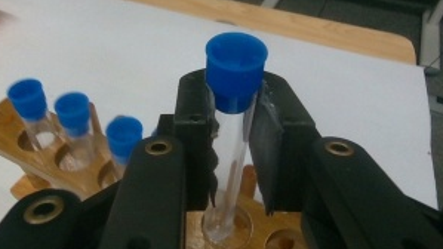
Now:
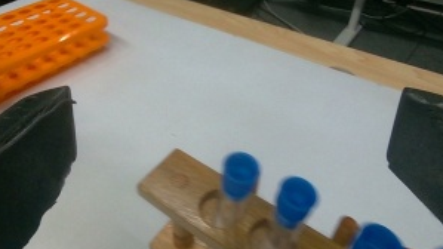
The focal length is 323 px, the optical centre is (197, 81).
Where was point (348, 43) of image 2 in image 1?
[274, 5]
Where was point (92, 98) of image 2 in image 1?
out of view
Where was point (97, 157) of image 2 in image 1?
out of view
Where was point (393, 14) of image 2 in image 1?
out of view
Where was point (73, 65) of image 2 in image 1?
out of view
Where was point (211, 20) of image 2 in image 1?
out of view
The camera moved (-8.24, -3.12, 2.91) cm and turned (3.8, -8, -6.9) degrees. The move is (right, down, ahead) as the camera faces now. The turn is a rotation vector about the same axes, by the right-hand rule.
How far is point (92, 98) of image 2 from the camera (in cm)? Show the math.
Match in image 1: out of view, so can't triangulate
Depth ~ 37.1 cm
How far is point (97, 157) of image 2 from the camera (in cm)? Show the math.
Match in image 1: out of view, so can't triangulate
Depth ~ 30.3 cm
